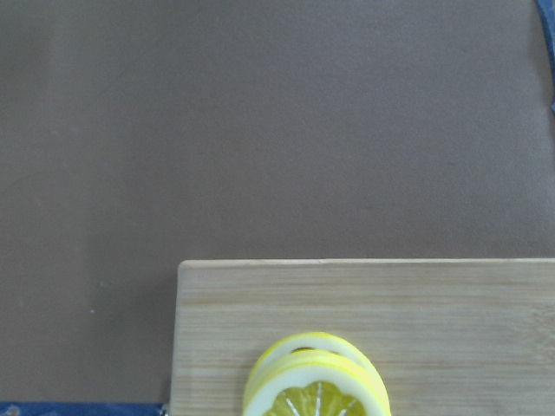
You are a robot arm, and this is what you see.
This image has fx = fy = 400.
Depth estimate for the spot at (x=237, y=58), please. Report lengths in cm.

roughly 22.2 cm

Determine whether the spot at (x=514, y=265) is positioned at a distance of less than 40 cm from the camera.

yes

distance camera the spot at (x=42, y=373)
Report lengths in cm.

roughly 19.6 cm

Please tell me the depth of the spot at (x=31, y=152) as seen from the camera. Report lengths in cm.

roughly 22.0 cm

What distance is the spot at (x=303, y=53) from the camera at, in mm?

roughly 219 mm

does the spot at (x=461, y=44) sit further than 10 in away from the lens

no

